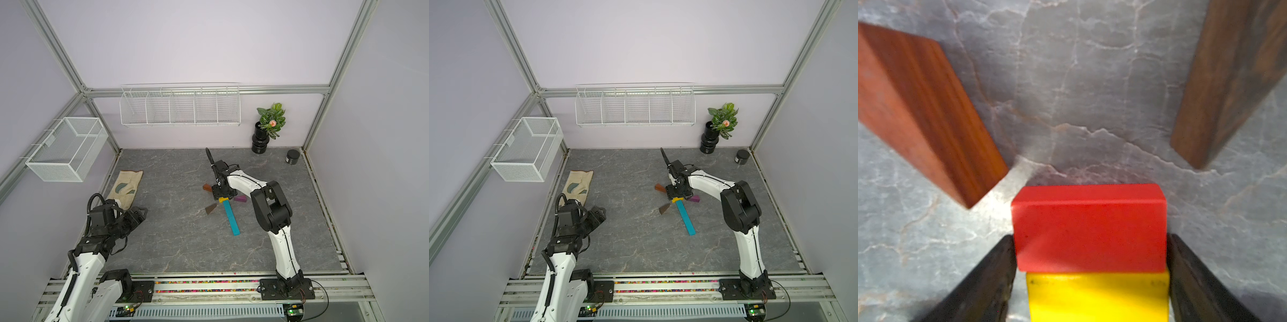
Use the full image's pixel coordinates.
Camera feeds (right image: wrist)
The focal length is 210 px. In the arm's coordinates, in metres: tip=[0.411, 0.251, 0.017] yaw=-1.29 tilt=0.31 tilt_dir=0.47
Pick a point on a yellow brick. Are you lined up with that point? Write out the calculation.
Yellow brick: pixel (1098, 298)
Going straight down, the gripper lands at: (1087, 250)
Offset right in the image ≈ 0.005 m
Offset up in the image ≈ -0.010 m
Image right, in the arm's axes = (cos(yaw), sin(yaw)) = (cos(-1.29), sin(-1.29)) = (0.277, -0.961)
Image up, in the arm's axes = (-sin(yaw), cos(yaw)) = (0.961, 0.277)
Move = offset right * image right + offset up * image up = 0.005 * (0.277, -0.961) + (-0.010) * (0.961, 0.277) = (-0.008, -0.008) m
New position = tip + move = (0.411, 0.251) + (-0.008, -0.008) = (0.403, 0.243) m
Distance to move = sqrt((-0.008)^2 + (-0.008)^2) = 0.011 m
Lined up (within 0.02 m)? 0.011 < 0.02, so yes
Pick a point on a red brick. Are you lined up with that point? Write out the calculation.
Red brick: pixel (1088, 226)
Going straight down, the gripper lands at: (1087, 250)
Offset right in the image ≈ 0.001 m
Offset up in the image ≈ 0.019 m
Image right, in the arm's axes = (cos(yaw), sin(yaw)) = (cos(-1.29), sin(-1.29)) = (0.277, -0.961)
Image up, in the arm's axes = (-sin(yaw), cos(yaw)) = (0.961, 0.277)
Move = offset right * image right + offset up * image up = 0.001 * (0.277, -0.961) + 0.019 * (0.961, 0.277) = (0.019, 0.004) m
New position = tip + move = (0.411, 0.251) + (0.019, 0.004) = (0.430, 0.255) m
Distance to move = sqrt(0.019^2 + 0.004^2) = 0.019 m
Lined up (within 0.02 m)? 0.019 < 0.02, so yes
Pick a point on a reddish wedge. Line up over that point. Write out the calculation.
Reddish wedge: pixel (906, 108)
Going straight down, the gripper lands at: (1087, 250)
Offset right in the image ≈ -0.053 m
Offset up in the image ≈ 0.061 m
Image right, in the arm's axes = (cos(yaw), sin(yaw)) = (cos(-1.29), sin(-1.29)) = (0.277, -0.961)
Image up, in the arm's axes = (-sin(yaw), cos(yaw)) = (0.961, 0.277)
Move = offset right * image right + offset up * image up = -0.053 * (0.277, -0.961) + 0.061 * (0.961, 0.277) = (0.044, 0.068) m
New position = tip + move = (0.411, 0.251) + (0.044, 0.068) = (0.455, 0.319) m
Distance to move = sqrt(0.044^2 + 0.068^2) = 0.081 m
Lined up before the move (within 0.02 m)? 0.081 >= 0.02, so no
